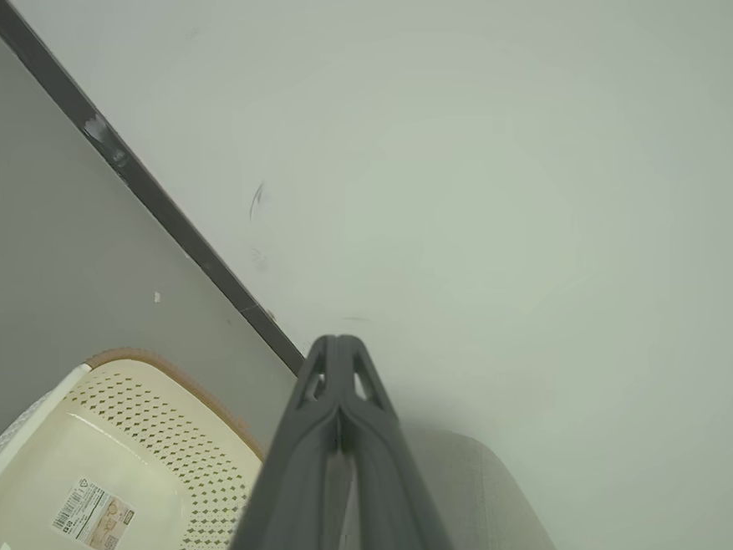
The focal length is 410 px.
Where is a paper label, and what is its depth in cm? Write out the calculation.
Position in the image: (94, 516)
Edges: (64, 501), (122, 534)
Span in pixels = sqrt((122 - 64)^2 + (534 - 501)^2) = 67 px
Real span ≈ 7.5 cm
Depth = focal length * real span / span in pixels = 410 * 7.5 / 67 = 45.9 cm
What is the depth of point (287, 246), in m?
0.641
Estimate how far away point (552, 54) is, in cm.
41.7
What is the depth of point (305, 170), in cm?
55.9
